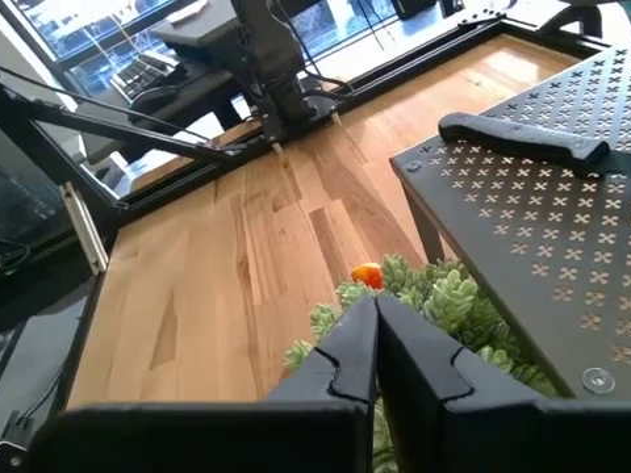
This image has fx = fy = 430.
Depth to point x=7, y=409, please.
1969 millimetres
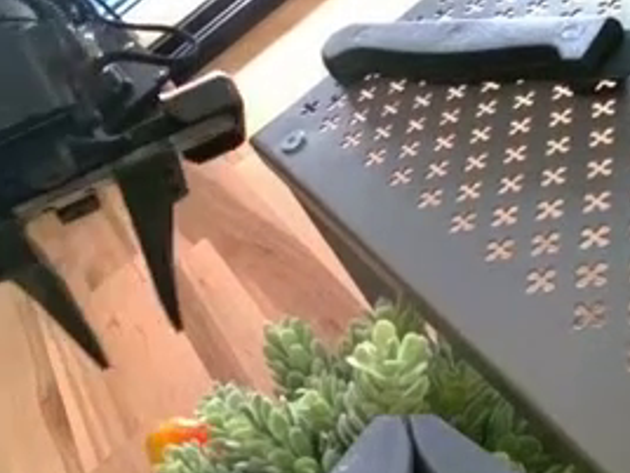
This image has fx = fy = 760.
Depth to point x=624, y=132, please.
190 millimetres
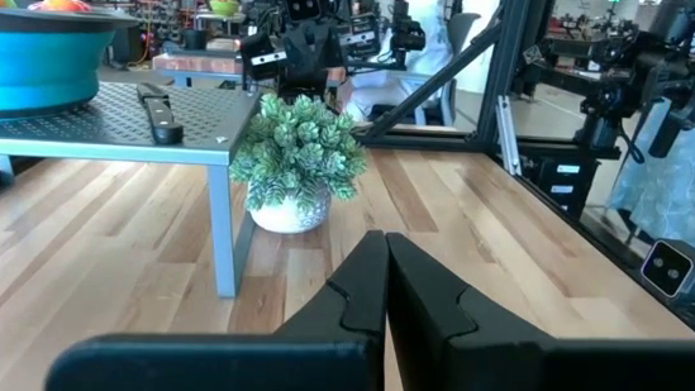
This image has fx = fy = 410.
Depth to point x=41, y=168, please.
530 millimetres
